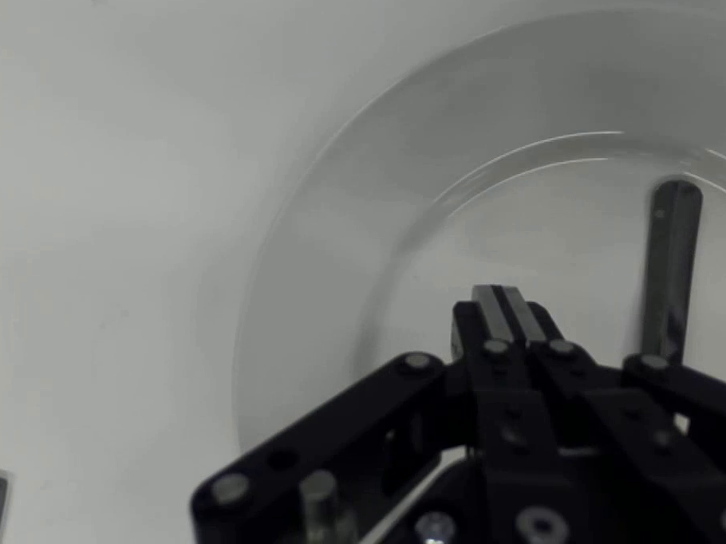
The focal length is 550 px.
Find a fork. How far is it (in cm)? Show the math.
Position in the image: (671, 268)
Edge pixels: (644, 267), (692, 273)
Size in pixels = √((692 - 644)² + (273 - 267)²) = 48 px
Real size ≈ 1.7 cm
Depth = focal length × real size / size in pixels = 550 × 1.7 / 48 = 19.5 cm
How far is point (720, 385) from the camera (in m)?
0.11
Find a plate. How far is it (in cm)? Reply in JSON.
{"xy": [310, 289], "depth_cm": 18.9}
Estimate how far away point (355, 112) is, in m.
0.20
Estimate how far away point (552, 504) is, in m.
0.07
